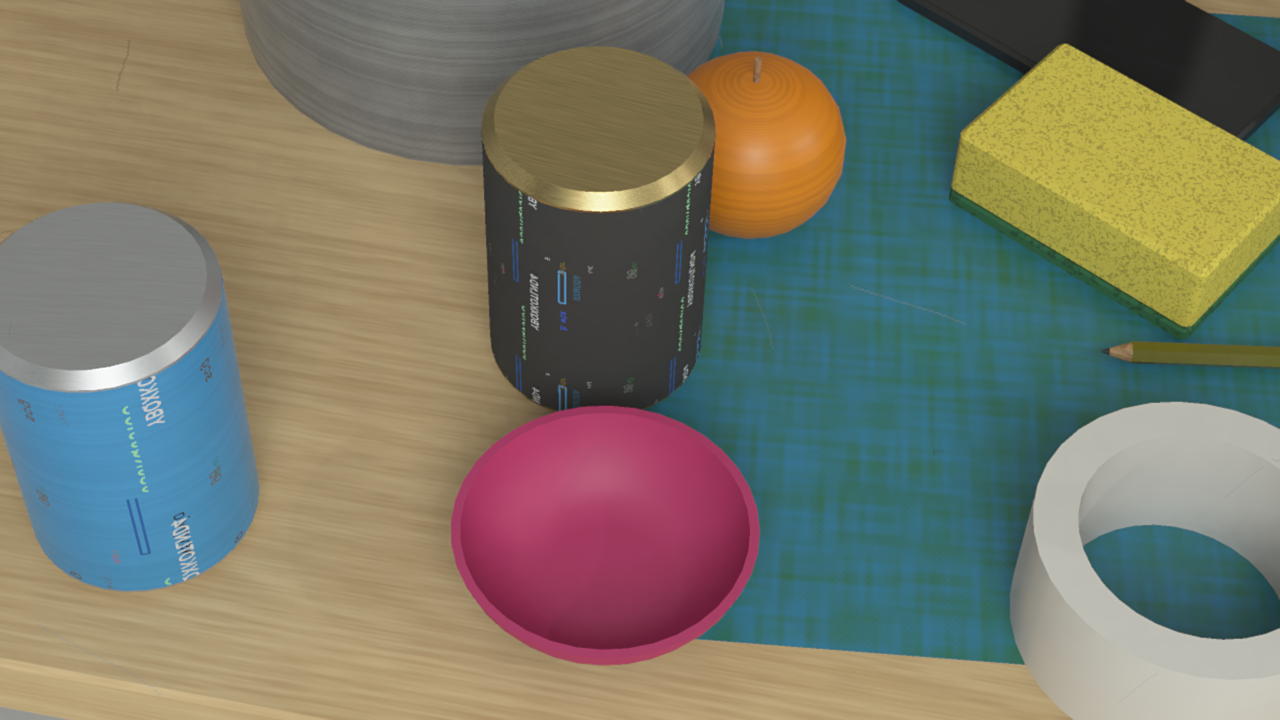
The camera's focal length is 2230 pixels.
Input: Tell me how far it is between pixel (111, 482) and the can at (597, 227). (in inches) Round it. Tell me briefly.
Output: About 7 inches, straight-line.
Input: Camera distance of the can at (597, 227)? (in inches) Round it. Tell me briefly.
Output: The camera is 27 inches from the can at (597, 227).
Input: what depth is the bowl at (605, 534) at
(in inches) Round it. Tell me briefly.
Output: I'd say 29 inches.
